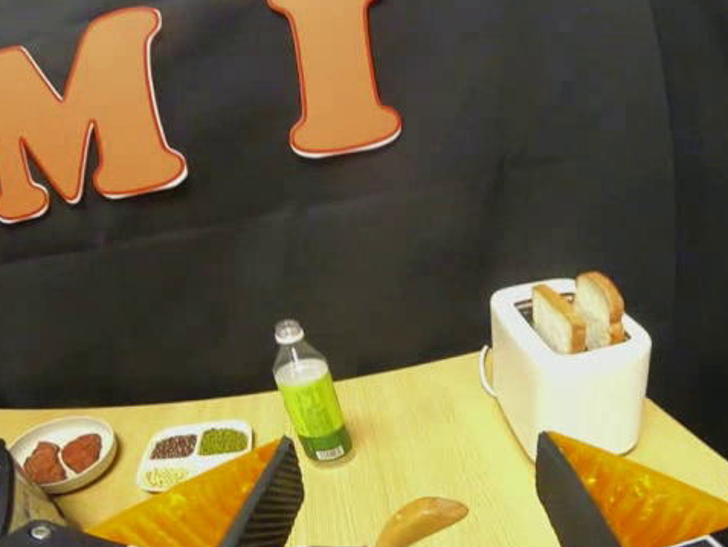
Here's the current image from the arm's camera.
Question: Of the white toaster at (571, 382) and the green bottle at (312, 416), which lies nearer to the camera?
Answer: the white toaster

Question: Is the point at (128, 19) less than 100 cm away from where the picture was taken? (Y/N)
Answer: Y

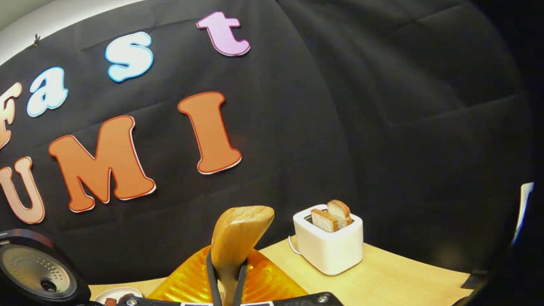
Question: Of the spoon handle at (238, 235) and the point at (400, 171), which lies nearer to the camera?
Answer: the spoon handle at (238, 235)

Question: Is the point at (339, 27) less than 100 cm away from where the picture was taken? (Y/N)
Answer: Y

